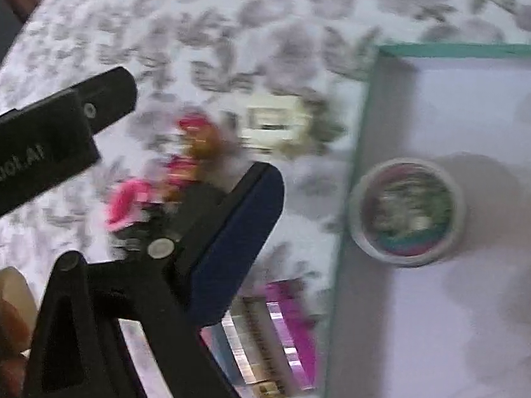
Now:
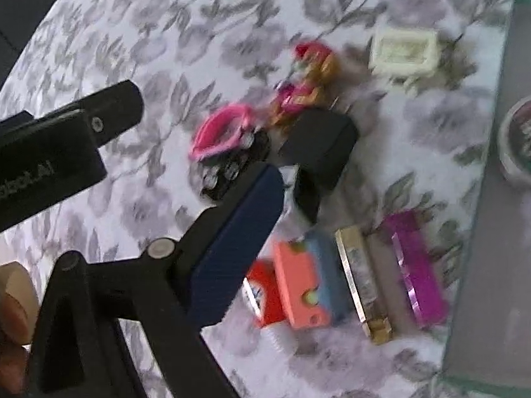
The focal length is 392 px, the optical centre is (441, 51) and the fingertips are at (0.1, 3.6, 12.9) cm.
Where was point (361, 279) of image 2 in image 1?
[246, 344]
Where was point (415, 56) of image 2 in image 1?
[282, 123]
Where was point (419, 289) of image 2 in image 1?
[301, 354]
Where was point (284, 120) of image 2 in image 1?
[173, 194]
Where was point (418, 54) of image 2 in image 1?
[285, 120]
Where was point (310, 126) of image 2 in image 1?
[191, 201]
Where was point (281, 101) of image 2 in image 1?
[170, 176]
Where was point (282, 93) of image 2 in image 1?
[171, 167]
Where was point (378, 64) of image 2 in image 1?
[248, 134]
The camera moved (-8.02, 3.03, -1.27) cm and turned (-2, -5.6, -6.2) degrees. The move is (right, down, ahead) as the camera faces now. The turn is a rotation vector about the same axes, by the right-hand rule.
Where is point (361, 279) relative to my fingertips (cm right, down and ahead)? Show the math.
In image 1: (246, 344)
Lens distortion: too large to triangulate
Estimated depth ~ 21.0 cm
Right of the camera ~ -5.0 cm
Down from the camera ~ 14.1 cm
Offset = (right, down, depth) - fingertips = (-5.0, 14.1, 21.0) - (0.1, 3.6, 12.9) = (-5.1, 10.5, 8.1) cm
Is that point where the fingertips would close? no
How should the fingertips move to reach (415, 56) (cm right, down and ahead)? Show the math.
In image 1: (282, 123)
Lens distortion: too large to triangulate
Estimated depth ~ 30.4 cm
Right of the camera = (x - centre x) * depth / focal length = (415 - 441) * 30.4 / 392 = -2.0 cm
Down from the camera = (y - centre y) * depth / focal length = (56 - 51) * 30.4 / 392 = 0.4 cm
Offset = (right, down, depth) - fingertips = (-2.0, 0.4, 30.4) - (0.1, 3.6, 12.9) = (-2.1, -3.2, 17.5) cm
Is that point where the fingertips would close? no
